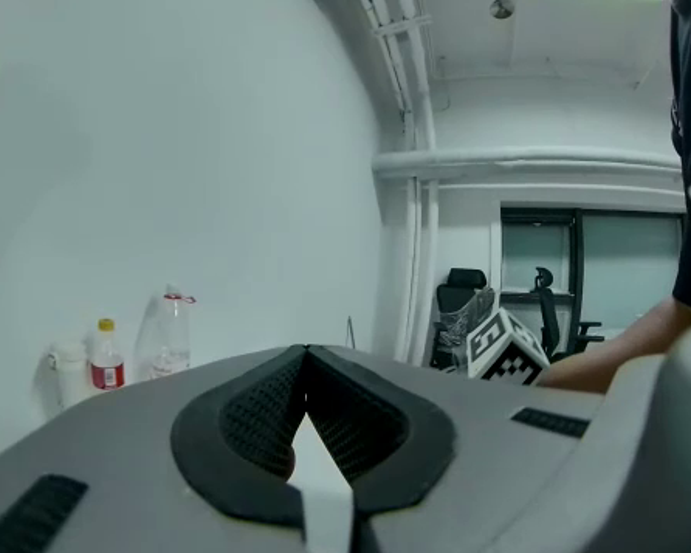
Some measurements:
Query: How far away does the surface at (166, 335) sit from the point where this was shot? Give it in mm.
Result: Estimated at 442 mm.
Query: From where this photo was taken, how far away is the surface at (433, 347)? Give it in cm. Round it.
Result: The surface at (433, 347) sits about 197 cm away.
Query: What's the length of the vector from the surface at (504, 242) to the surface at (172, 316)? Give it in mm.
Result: I'd say 2895 mm.
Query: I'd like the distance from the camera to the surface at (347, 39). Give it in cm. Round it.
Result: Around 134 cm.
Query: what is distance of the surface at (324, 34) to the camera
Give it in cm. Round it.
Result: It's roughly 101 cm from the lens.
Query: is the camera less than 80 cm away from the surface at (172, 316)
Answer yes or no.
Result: Yes
